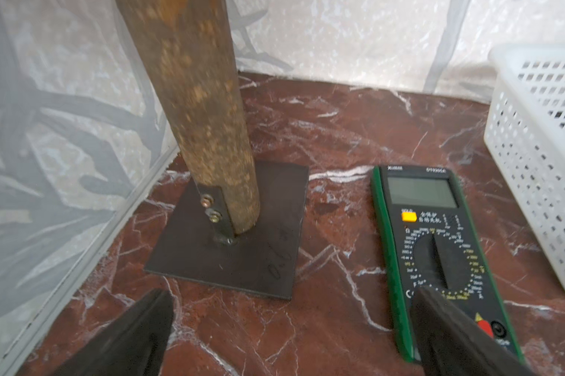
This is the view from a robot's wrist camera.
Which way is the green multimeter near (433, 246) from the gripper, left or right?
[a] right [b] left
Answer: a
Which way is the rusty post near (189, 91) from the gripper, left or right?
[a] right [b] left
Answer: b
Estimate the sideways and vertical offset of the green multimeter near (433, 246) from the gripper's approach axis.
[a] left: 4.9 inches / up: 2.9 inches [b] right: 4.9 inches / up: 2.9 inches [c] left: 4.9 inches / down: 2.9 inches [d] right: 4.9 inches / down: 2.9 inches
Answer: d
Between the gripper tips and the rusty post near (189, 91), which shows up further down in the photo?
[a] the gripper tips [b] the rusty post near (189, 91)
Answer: a
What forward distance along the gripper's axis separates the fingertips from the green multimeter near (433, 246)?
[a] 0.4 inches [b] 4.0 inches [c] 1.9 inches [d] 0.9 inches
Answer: b
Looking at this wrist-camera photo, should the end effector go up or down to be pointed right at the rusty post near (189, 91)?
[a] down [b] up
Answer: b
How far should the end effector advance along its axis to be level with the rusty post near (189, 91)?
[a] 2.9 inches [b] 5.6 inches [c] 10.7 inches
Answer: a
